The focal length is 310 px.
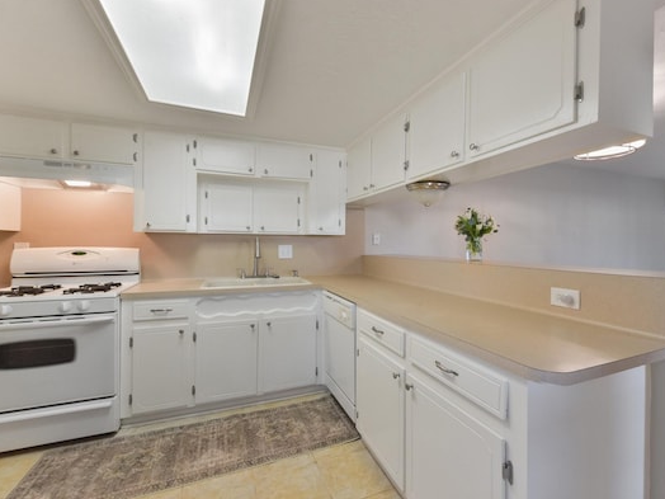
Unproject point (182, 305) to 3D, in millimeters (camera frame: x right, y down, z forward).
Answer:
(-1019, 379, 2261)

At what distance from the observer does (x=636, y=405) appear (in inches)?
40.3

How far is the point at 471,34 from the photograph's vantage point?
1304mm

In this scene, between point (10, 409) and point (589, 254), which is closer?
point (10, 409)

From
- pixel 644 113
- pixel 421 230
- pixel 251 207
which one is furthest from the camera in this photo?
pixel 421 230

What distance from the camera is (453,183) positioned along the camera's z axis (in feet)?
6.78

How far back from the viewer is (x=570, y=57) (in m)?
1.01

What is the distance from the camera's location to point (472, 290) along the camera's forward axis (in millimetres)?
1871

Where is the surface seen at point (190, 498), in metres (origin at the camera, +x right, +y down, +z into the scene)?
(-0.68, 1.20, 1.62)

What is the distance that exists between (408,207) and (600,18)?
2.47m

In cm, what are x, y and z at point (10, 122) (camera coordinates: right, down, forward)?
(-210, -84, 224)

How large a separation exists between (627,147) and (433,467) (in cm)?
160

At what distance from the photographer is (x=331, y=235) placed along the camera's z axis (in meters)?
3.10

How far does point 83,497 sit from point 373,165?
253cm

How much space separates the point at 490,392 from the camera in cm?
95

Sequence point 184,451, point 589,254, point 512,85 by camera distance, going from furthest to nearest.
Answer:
point 589,254 → point 184,451 → point 512,85

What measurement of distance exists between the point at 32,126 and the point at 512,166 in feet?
9.95

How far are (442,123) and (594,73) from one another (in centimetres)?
75

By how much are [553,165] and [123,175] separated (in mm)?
5117

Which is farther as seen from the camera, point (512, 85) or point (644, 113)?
point (512, 85)

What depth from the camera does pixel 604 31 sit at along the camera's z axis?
94 cm

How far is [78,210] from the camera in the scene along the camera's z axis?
2.57 meters

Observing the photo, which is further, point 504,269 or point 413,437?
point 504,269
